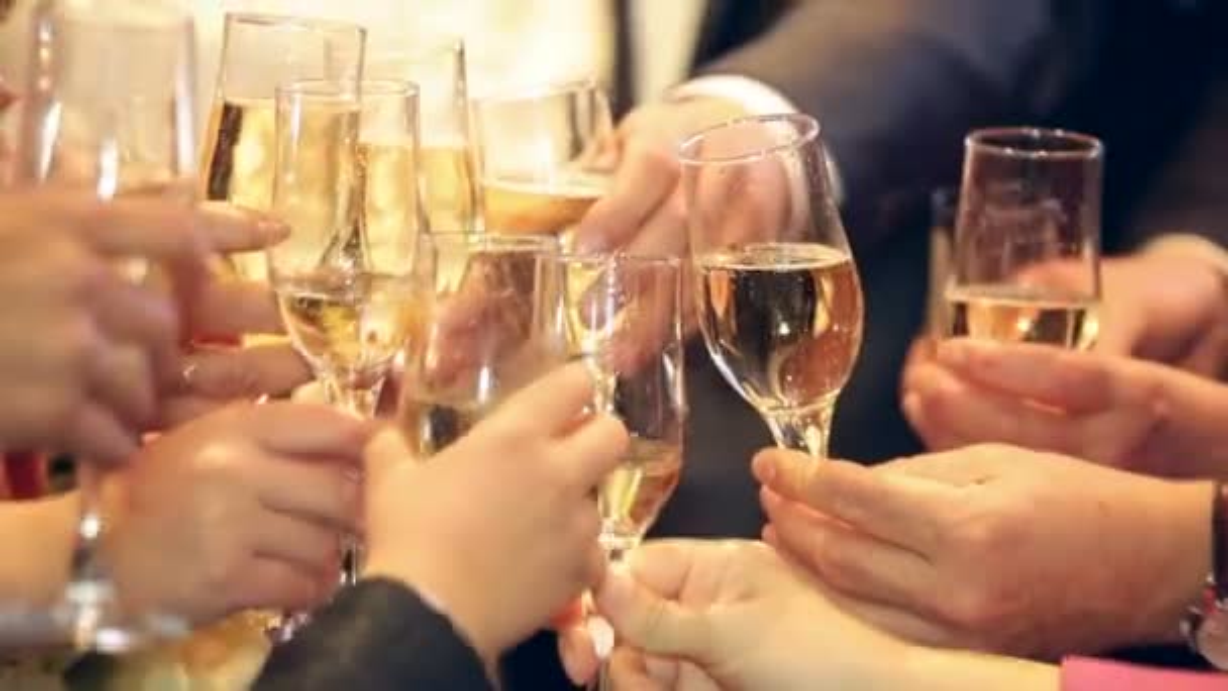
### is the champagne flute at (x=772, y=269) thinner than 3 centimeters across
Return a boolean.
False

